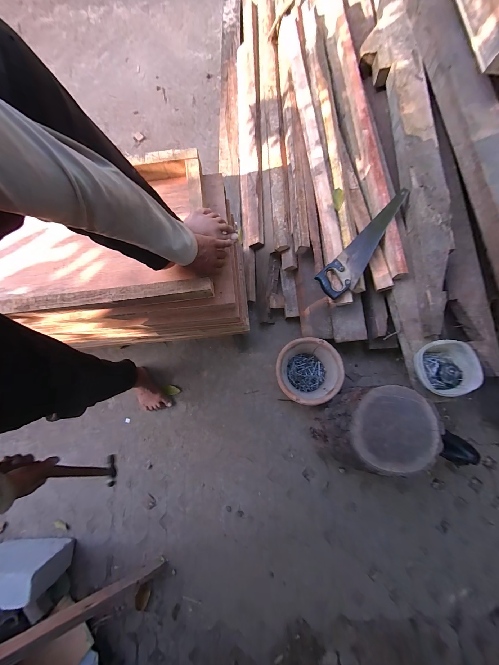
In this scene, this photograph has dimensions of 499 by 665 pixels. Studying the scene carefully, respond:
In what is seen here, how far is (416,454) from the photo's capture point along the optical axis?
27.04 inches

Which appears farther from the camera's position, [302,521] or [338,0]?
[338,0]

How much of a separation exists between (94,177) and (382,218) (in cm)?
92.7

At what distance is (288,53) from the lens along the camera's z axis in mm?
1160

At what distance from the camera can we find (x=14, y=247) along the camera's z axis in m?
0.683

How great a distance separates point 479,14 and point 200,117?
3.894ft

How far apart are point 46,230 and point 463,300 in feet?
4.792

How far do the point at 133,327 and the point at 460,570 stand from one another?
144.0 cm

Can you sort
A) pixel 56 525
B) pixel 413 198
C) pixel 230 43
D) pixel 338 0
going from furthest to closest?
pixel 230 43 → pixel 338 0 → pixel 56 525 → pixel 413 198

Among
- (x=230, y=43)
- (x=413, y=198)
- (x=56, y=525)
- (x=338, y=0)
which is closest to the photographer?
(x=413, y=198)

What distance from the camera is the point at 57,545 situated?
0.952 meters

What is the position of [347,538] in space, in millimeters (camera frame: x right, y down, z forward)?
(401, 843, 992)

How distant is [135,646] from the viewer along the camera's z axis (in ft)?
3.015

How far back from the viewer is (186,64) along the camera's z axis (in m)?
1.438

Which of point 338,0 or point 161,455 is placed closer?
point 161,455

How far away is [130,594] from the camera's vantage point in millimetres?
927

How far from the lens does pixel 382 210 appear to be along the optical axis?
894mm

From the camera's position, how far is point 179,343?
113.8cm

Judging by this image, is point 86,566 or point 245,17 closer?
point 86,566

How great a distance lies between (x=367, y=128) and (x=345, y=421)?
3.725 ft

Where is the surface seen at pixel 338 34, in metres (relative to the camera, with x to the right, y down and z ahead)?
(0.412, -1.381, 1.122)

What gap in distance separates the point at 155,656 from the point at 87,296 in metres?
1.367

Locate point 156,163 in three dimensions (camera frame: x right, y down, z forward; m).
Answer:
(-0.255, -0.464, 0.666)
